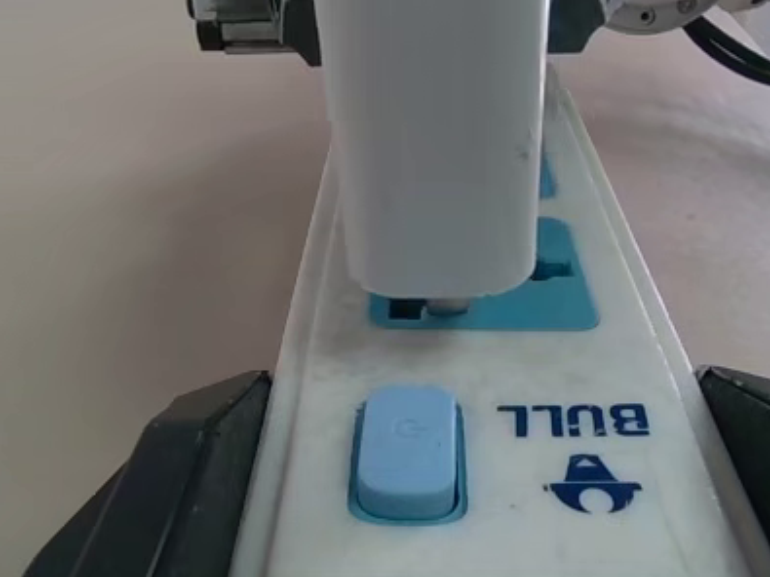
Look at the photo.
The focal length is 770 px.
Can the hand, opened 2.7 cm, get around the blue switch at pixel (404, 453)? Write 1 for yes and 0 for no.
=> 1
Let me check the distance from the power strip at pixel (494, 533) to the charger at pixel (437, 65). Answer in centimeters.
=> 4.7
